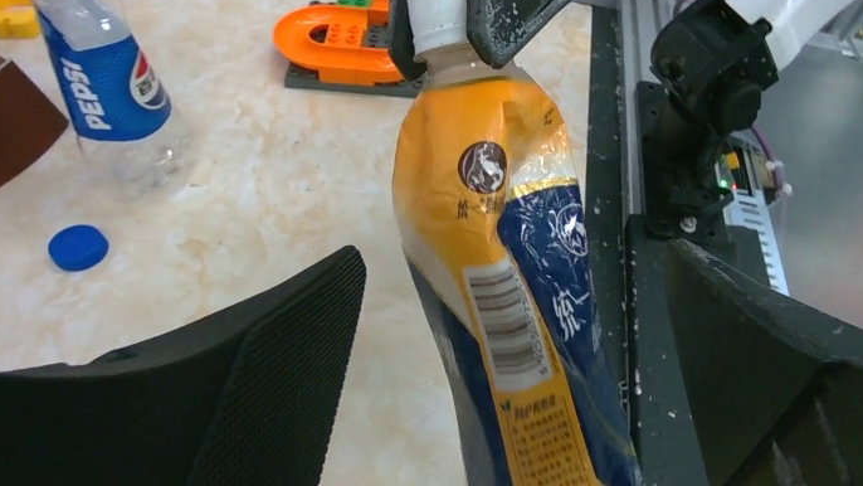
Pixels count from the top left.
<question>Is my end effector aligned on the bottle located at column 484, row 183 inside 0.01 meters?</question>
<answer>no</answer>
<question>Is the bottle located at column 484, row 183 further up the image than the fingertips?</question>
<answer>Yes.</answer>
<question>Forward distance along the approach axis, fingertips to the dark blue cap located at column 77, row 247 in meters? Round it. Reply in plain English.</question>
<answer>Moving straight along its axis, the tool tip reaches the level of the dark blue cap located at column 77, row 247 after 0.11 meters.</answer>
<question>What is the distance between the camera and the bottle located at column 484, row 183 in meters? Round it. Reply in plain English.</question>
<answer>From where the picture was taken, the bottle located at column 484, row 183 is about 0.14 meters away.</answer>
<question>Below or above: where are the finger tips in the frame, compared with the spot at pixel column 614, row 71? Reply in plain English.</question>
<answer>In the frame, the finger tips are below the spot at pixel column 614, row 71.</answer>
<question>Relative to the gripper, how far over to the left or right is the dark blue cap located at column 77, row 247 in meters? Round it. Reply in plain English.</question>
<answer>The lateral shift required before the jaws line up with the dark blue cap located at column 77, row 247 is 0.29 meters to the left.</answer>
